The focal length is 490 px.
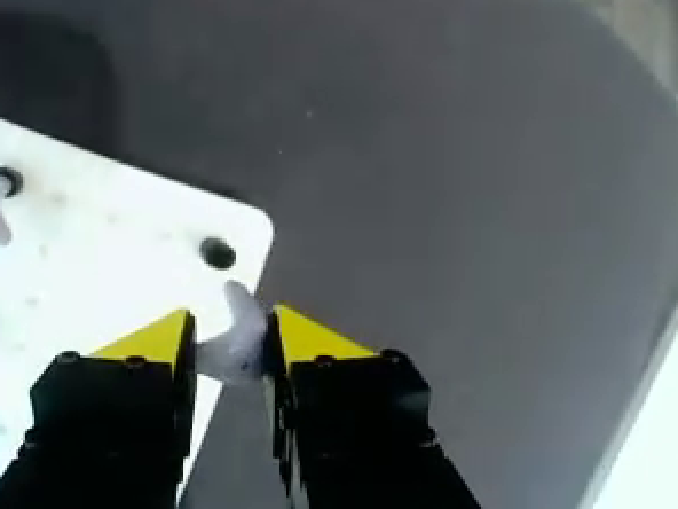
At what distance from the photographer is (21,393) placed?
0.15m

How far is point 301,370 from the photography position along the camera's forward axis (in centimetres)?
9.5

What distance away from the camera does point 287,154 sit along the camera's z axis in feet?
0.61

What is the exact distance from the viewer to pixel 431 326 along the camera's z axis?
9.08 inches

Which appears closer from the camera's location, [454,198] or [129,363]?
[129,363]

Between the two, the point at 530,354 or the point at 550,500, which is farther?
the point at 550,500

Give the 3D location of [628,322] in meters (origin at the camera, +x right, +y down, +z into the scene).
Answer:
(0.217, 0.062, 0.316)

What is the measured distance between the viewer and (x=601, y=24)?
0.861ft

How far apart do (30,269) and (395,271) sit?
14.8 cm

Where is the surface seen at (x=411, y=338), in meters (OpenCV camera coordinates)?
(0.034, 0.040, 0.227)

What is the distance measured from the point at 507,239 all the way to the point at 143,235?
0.577ft

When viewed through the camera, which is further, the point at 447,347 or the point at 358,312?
the point at 447,347

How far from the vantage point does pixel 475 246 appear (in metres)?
0.23

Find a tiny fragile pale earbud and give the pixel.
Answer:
(234,331)

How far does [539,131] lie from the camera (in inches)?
9.57

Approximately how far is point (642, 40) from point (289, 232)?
5.856ft

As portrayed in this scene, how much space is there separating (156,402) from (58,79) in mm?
126

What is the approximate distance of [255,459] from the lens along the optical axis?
205 mm
